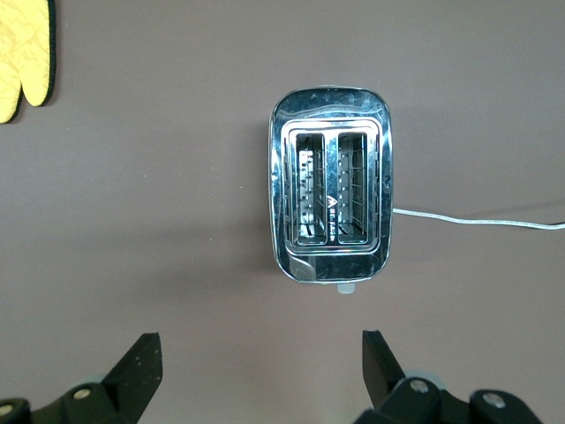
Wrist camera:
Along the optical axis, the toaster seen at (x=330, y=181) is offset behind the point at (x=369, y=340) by 28.3cm.
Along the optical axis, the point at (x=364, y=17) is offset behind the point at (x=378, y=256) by 13.0cm.
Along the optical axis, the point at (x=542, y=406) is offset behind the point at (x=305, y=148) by 18.0cm.
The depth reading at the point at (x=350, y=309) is 63.9cm.
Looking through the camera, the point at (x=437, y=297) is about 63.3cm away.
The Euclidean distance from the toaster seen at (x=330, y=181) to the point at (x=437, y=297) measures 35.9cm.
